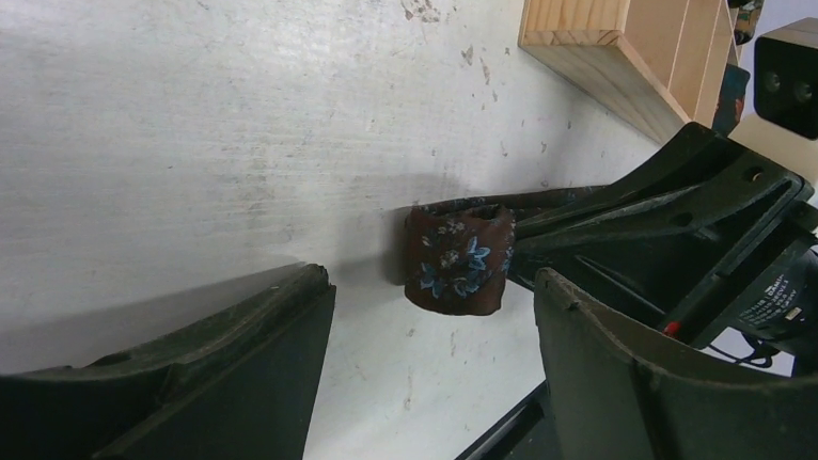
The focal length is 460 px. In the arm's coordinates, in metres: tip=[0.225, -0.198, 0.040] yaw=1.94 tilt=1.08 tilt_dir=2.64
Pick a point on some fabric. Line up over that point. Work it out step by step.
Fabric: at (459, 230)
Where the gripper would land: (358, 253)
Gap right in the image ≈ 0.017 m
Gap up in the image ≈ 0.011 m
Image right, in the arm's axes = (cos(yaw), sin(yaw)) = (cos(1.94), sin(1.94)) = (-0.361, 0.933)
Image up, in the arm's axes = (-sin(yaw), cos(yaw)) = (-0.933, -0.361)
Move = gap right × image right + gap up × image up = 0.017 × (-0.361, 0.933) + 0.011 × (-0.933, -0.361) = (-0.016, 0.012) m
Goal = tip + move = (0.225, -0.198) + (-0.016, 0.012) = (0.209, -0.186) m
Distance to move = √((-0.016)² + 0.012²) = 0.02000 m
Lined up to begin with (within 0.02 m)? 0.02000 ≥ 0.02, so no
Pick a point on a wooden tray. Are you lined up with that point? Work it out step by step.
Wooden tray: at (647, 69)
Where the gripper would land: (358, 253)
Gap right in the image ≈ 0.159 m
Gap up in the image ≈ 0.067 m
Image right, in the arm's axes = (cos(yaw), sin(yaw)) = (cos(1.94), sin(1.94)) = (-0.361, 0.933)
Image up, in the arm's axes = (-sin(yaw), cos(yaw)) = (-0.933, -0.361)
Move = gap right × image right + gap up × image up = 0.159 × (-0.361, 0.933) + 0.067 × (-0.933, -0.361) = (-0.120, 0.124) m
Goal = tip + move = (0.225, -0.198) + (-0.120, 0.124) = (0.105, -0.074) m
Distance to move = √((-0.120)² + 0.124²) = 0.173 m
Lined up (within 0.02 m)? 0.173 ≥ 0.02, so no
